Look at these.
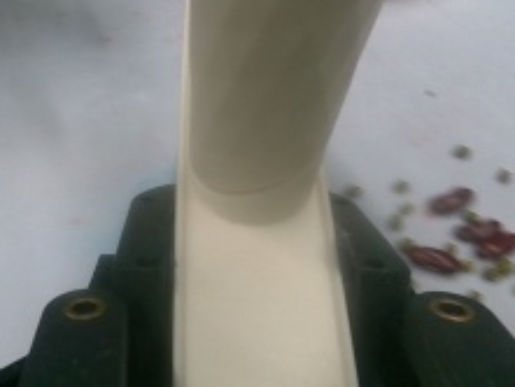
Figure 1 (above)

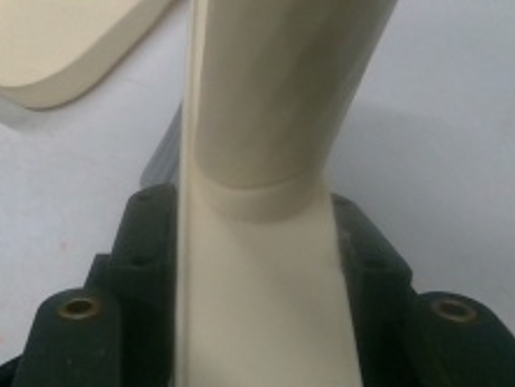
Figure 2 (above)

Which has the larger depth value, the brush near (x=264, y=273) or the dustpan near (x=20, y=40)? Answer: the dustpan
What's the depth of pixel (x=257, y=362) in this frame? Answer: around 3 inches
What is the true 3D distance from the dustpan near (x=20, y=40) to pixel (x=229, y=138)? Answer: around 10 inches
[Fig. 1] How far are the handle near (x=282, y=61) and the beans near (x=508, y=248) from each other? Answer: around 5 inches
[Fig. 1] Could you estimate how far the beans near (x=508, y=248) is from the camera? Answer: around 7 inches
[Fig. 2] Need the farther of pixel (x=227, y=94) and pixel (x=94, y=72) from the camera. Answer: pixel (x=94, y=72)
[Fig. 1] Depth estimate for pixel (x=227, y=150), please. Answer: around 3 inches
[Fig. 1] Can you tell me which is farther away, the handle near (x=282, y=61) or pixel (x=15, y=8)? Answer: pixel (x=15, y=8)
